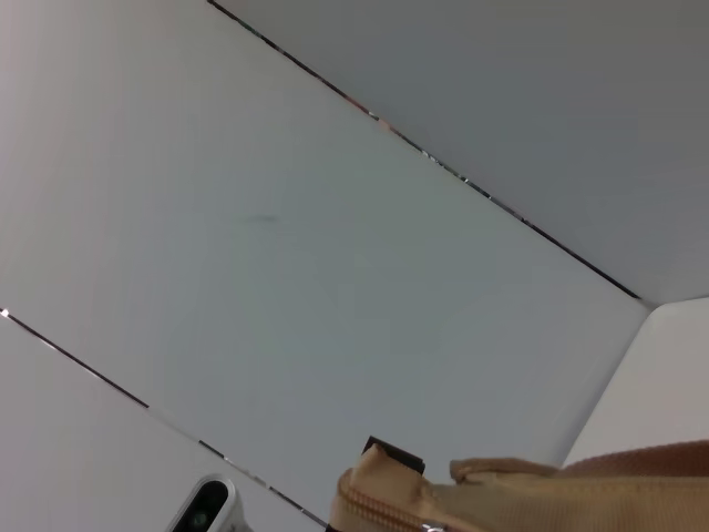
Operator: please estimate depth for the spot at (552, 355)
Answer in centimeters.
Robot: 77.1
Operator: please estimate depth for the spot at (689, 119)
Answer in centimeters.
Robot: 49.8
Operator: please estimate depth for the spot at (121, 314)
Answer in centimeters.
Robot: 71.3
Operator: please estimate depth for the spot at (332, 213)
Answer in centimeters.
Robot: 75.9
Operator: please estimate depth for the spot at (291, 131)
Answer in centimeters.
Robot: 76.4
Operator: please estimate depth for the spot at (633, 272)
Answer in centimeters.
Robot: 73.8
